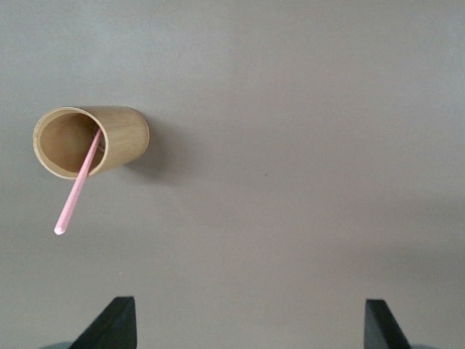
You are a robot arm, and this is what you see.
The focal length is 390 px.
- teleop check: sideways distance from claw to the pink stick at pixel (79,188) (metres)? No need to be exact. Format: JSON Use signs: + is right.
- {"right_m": -0.19}
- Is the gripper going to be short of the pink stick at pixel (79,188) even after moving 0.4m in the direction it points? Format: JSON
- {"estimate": false}
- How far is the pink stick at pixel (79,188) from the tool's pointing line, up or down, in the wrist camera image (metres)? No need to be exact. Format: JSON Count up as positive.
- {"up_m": 0.01}
